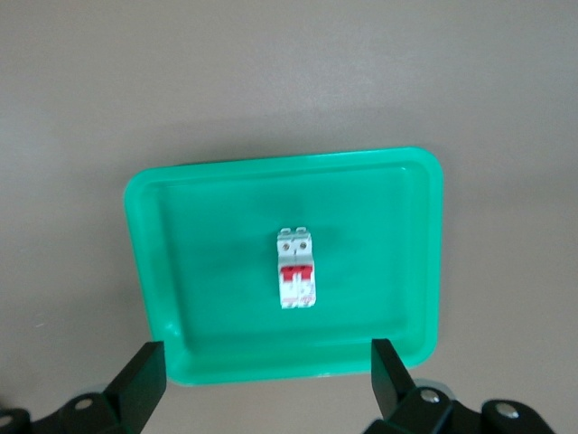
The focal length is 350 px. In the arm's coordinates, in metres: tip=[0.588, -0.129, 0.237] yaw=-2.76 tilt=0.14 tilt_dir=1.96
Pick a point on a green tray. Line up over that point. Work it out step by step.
Green tray: pixel (205, 221)
Spot straight below the gripper: (279, 218)
Offset right in the image ≈ -0.083 m
Offset up in the image ≈ -0.003 m
Image right, in the arm's axes = (cos(yaw), sin(yaw)) = (cos(-2.76), sin(-2.76)) = (-0.928, -0.372)
Image up, in the arm's axes = (-sin(yaw), cos(yaw)) = (0.372, -0.928)
Move = offset right × image right + offset up × image up = -0.083 × (-0.928, -0.372) + (-0.003) × (0.372, -0.928) = (0.076, 0.034) m
Goal = tip + move = (0.588, -0.129) + (0.076, 0.034) = (0.664, -0.095) m
Length of the move = √(0.076² + 0.034²) = 0.083 m
Lined up to begin with (within 0.02 m)? 0.083 ≥ 0.02, so no
